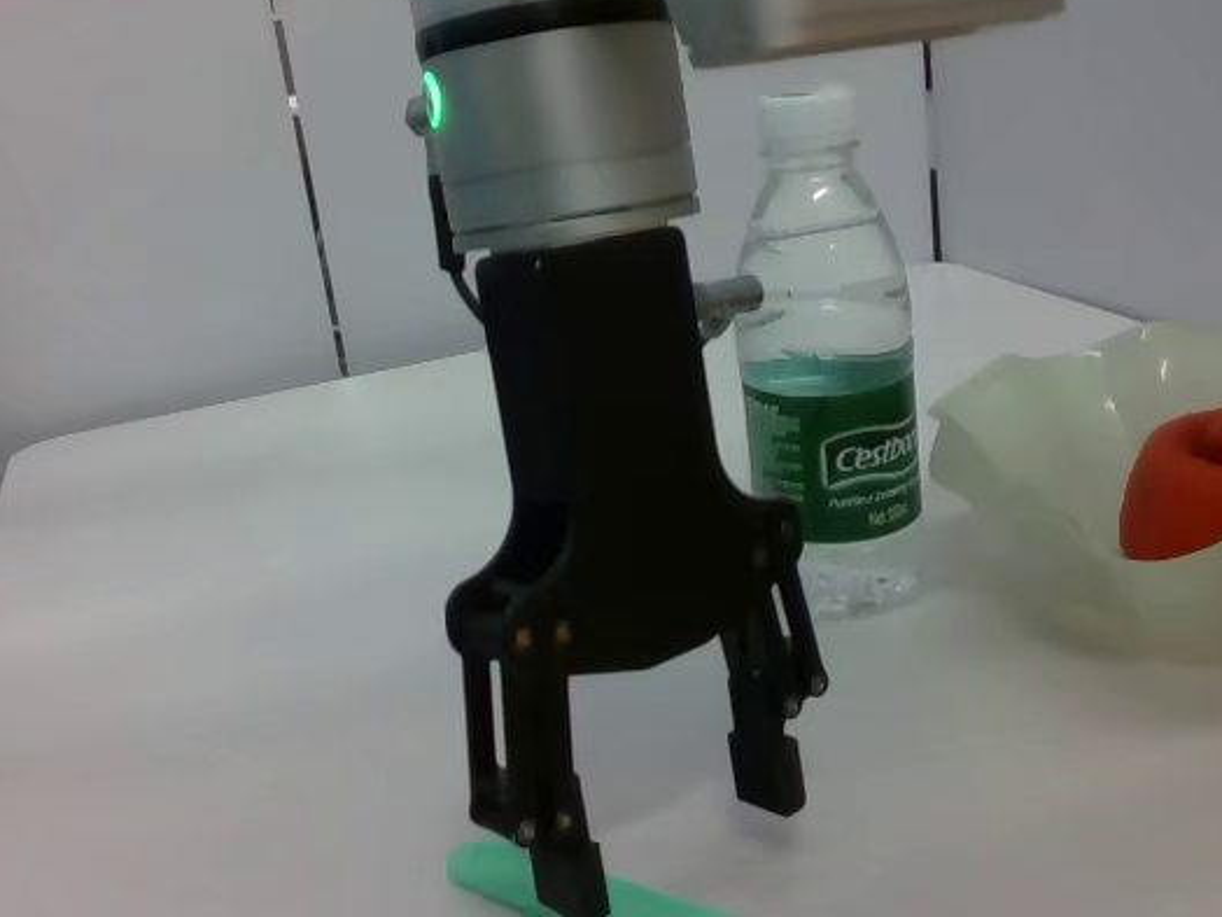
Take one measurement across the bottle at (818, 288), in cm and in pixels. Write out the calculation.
Real size ~ 15.3 cm
Edges: (796, 96), (848, 543)
Apparent size = sqrt((848 - 796)**2 + (543 - 96)**2) = 450 px
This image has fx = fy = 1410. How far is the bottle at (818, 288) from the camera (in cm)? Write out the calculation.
Depth = focal length * real size / apparent size = 1410 * 15.3 / 450 = 47.9 cm
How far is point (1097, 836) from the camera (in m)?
0.37
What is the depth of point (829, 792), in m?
0.40
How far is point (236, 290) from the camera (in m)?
0.88
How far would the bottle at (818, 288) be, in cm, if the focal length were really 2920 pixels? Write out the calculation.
Depth = focal length * real size / apparent size = 2920 * 15.3 / 450 = 99.3 cm
